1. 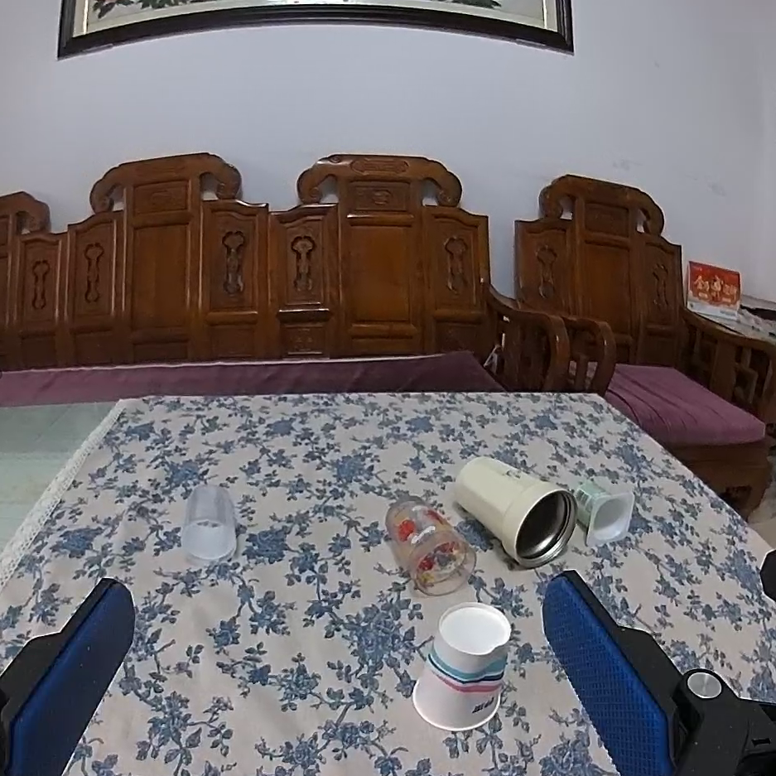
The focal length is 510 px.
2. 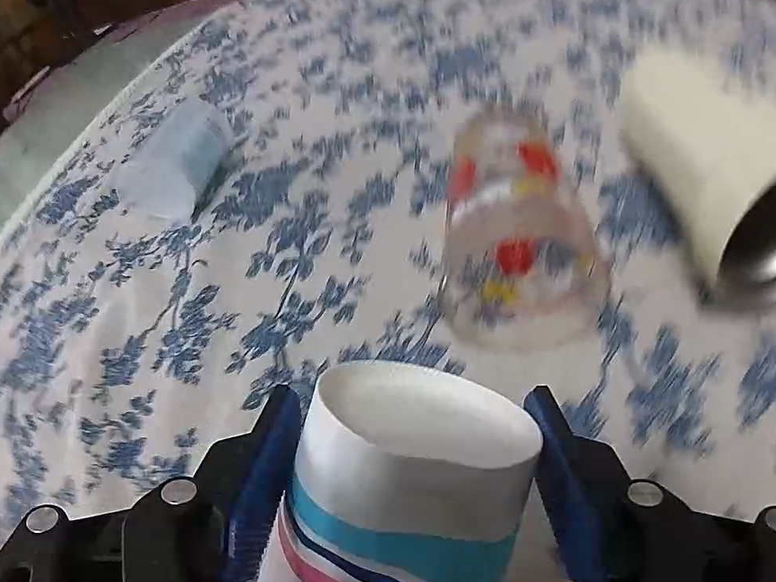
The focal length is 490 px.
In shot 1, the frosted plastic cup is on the left.
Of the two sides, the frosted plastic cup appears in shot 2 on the right.
